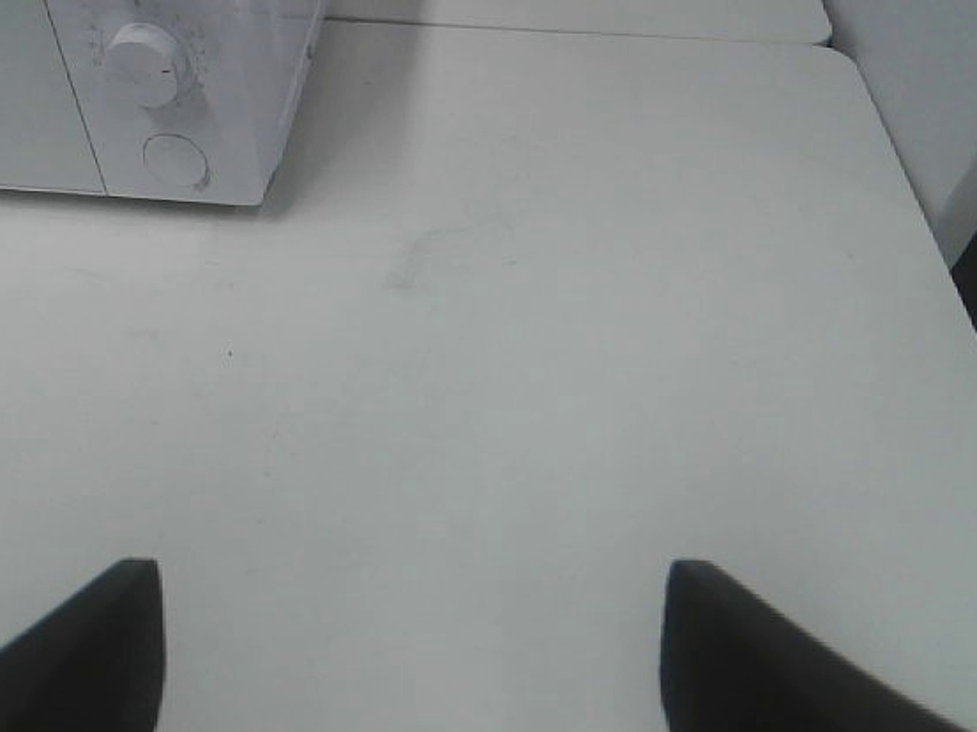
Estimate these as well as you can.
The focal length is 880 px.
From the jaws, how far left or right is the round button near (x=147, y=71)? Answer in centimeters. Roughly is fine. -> left by 12
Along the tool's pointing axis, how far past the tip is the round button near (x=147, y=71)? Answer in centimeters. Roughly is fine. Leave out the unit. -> 36
